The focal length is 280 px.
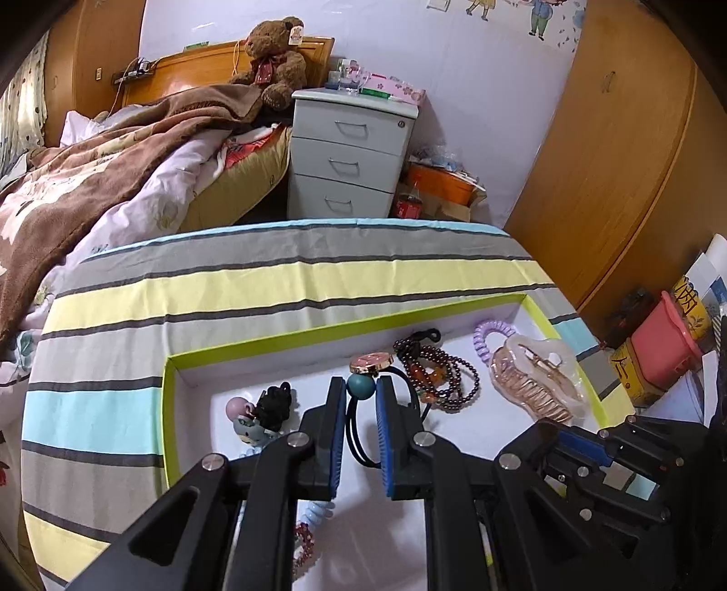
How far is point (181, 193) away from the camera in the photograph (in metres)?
0.43

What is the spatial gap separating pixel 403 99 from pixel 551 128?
0.69 m

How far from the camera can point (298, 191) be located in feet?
3.04

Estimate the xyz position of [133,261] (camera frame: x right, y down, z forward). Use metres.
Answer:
(-0.216, -0.050, 0.200)

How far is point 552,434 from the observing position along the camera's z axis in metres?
0.11

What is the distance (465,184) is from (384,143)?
0.45 metres

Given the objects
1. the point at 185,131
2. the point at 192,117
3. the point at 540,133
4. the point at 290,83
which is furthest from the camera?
the point at 540,133

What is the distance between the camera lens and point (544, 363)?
0.551 ft

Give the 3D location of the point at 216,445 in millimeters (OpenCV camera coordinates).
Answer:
(-78, 72, 126)

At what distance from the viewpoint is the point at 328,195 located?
0.93 metres

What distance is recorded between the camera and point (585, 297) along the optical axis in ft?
1.99

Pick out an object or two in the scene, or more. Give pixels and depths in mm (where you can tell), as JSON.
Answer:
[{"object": "teal-beaded black hair tie", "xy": [361, 387]}, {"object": "green-rimmed tray", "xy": [169, 409], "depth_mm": 109}]

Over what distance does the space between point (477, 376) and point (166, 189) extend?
0.57 metres

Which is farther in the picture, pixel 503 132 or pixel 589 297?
pixel 503 132

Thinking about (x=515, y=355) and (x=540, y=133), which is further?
(x=540, y=133)

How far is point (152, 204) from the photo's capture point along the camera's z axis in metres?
0.37

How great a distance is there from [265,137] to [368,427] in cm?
92.3

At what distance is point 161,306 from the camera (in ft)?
0.58
